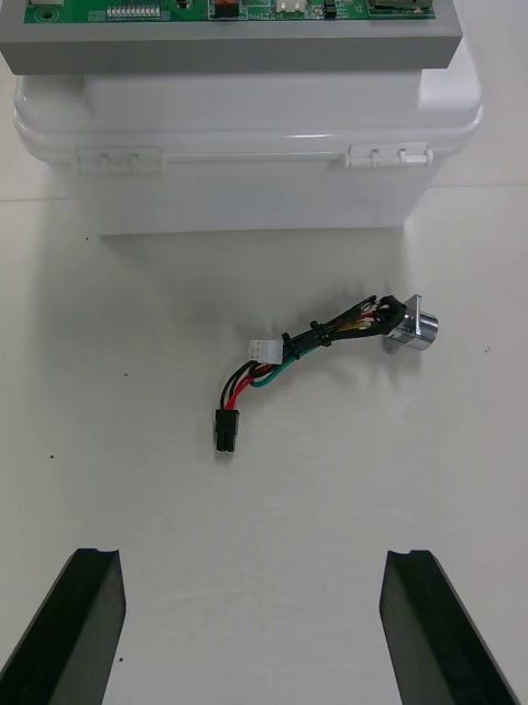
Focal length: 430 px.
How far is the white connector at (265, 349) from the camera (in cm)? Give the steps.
True size ≈ 1.3 cm
Endpoints: (265, 340), (265, 362)
Size in pixels = 362 - 340 = 22 px
Distance = focal length * true size / size in pixels = 430 * 1.3 / 22 = 25.4 cm
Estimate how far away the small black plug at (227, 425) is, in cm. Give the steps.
True size ≈ 2.5 cm
Endpoints: (227, 410), (227, 451)
Size in pixels = 451 - 410 = 41 px
Distance = focal length * true size / size in pixels = 430 * 2.5 / 41 = 26.2 cm
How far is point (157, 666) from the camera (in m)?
0.24
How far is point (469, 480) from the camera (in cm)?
27.7
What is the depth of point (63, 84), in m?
0.20
